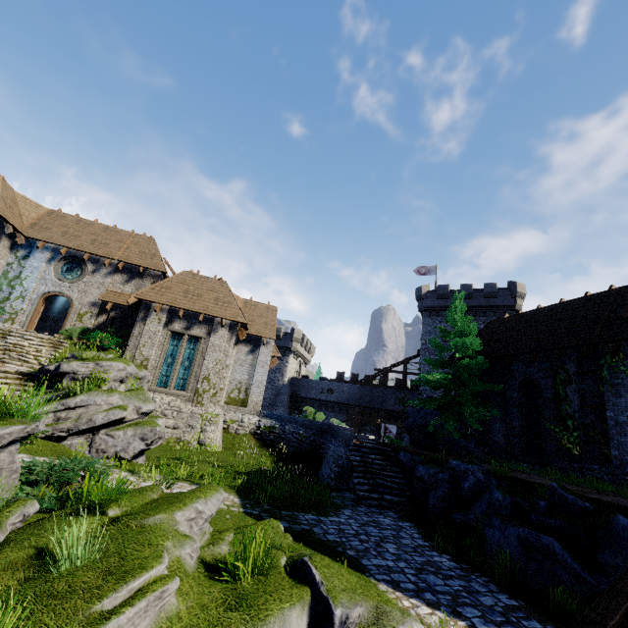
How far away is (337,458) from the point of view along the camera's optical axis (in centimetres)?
1460

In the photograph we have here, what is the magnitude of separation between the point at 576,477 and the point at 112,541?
17.0m

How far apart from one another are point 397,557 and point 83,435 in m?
11.1

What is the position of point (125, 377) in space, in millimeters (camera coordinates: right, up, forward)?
(-8821, -2956, 14664)

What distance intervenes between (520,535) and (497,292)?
33.2 meters

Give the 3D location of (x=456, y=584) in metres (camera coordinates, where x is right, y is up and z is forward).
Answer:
(3.09, -5.84, 6.79)

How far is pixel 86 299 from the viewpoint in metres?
21.0

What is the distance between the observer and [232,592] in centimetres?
459

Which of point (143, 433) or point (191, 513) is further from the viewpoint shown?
point (143, 433)

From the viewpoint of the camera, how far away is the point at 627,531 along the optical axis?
22.6 ft

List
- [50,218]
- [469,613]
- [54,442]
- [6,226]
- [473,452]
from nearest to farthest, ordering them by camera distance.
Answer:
[469,613] → [54,442] → [473,452] → [6,226] → [50,218]

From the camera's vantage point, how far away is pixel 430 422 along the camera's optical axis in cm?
1762

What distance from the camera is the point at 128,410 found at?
1222 cm

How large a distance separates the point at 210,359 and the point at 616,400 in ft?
66.0

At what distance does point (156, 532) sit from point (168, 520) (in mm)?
449

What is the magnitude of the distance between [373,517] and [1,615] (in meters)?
10.1

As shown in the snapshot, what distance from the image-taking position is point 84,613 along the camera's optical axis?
3.37 m

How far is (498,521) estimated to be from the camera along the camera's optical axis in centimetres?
821

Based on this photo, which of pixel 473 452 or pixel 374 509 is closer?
pixel 374 509

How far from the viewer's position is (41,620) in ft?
10.6

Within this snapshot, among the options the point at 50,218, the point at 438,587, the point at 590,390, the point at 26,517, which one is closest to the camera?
the point at 26,517

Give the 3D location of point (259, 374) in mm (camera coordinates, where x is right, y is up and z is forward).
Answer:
(-4065, -4504, 23438)

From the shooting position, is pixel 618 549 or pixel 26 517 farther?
pixel 618 549
